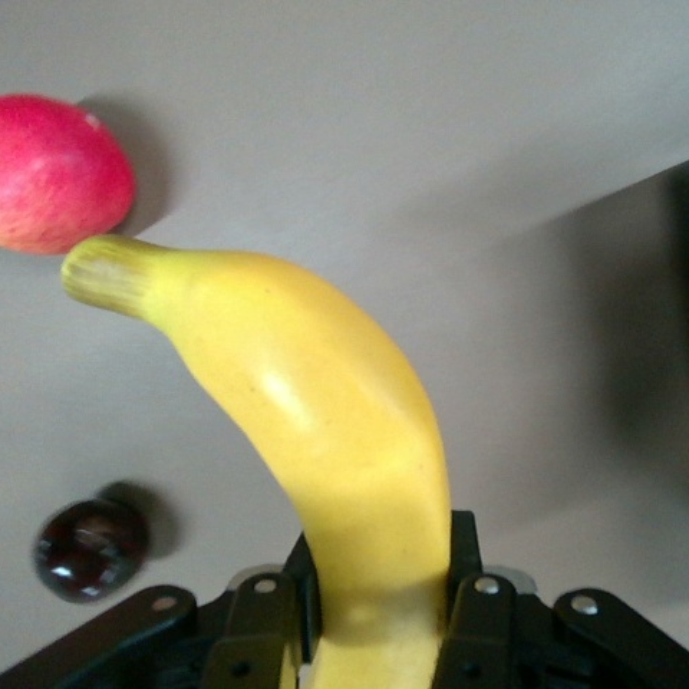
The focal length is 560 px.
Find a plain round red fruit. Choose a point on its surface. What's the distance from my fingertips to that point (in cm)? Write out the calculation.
Where the fingertips would meet: pixel (390, 560), depth ≈ 16.4 cm
Plain round red fruit: pixel (40, 172), depth ≈ 25.0 cm
Forward = object depth - fingertip depth = 25.0 - 16.4 = 8.6 cm
Right of the fingertips ≈ -16.4 cm
Down from the fingertips ≈ -14.3 cm
Straight-line distance = √(forward² + right² + down²) = √(8.6² + (-16.4)² + (-14.3)²) = 23.4 cm
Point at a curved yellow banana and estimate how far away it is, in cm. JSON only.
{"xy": [313, 416], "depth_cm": 11.7}
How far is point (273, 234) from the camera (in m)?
0.312
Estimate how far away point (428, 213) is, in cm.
30.2
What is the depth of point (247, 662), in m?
0.087
